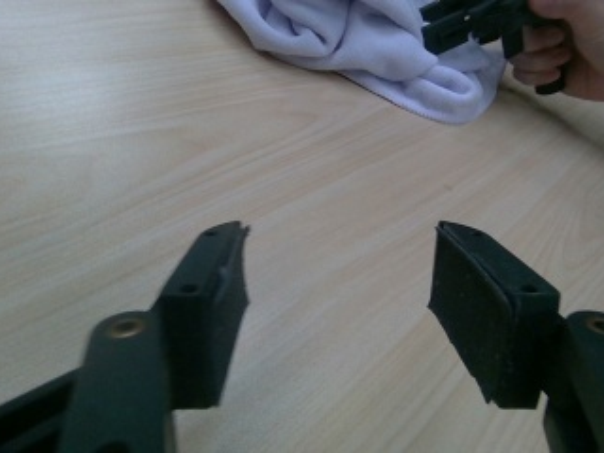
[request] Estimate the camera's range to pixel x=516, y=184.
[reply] Approximately 29.0 cm
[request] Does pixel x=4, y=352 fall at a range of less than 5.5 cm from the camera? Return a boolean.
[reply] False
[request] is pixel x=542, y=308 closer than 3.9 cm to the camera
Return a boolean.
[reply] False
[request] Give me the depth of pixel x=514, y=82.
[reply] Approximately 41.8 cm
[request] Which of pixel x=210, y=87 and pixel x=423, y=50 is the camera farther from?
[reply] Pixel x=423, y=50
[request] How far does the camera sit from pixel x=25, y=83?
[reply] Approximately 20.2 cm
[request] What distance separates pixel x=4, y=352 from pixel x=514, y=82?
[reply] Approximately 46.6 cm
